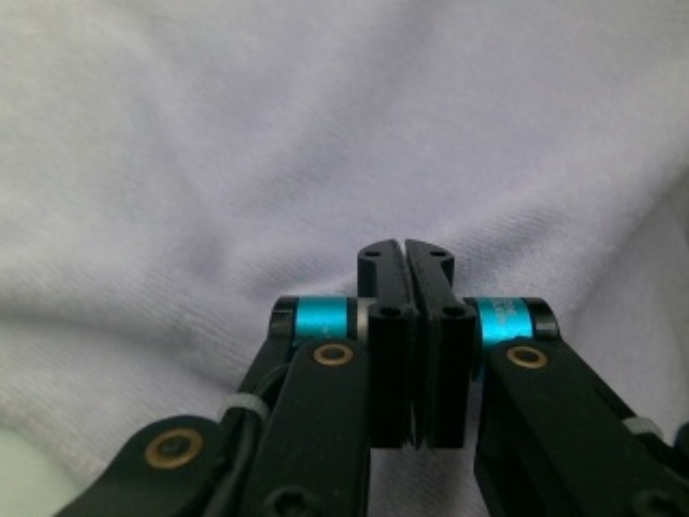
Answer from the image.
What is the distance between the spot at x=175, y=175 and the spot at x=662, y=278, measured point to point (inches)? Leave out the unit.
5.9
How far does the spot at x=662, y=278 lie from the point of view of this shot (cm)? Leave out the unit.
14.4
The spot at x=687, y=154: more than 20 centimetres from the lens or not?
No.
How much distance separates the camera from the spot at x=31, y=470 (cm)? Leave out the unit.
9.7
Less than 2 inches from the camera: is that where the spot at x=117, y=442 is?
No.
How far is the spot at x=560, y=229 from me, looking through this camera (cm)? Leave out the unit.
11.0
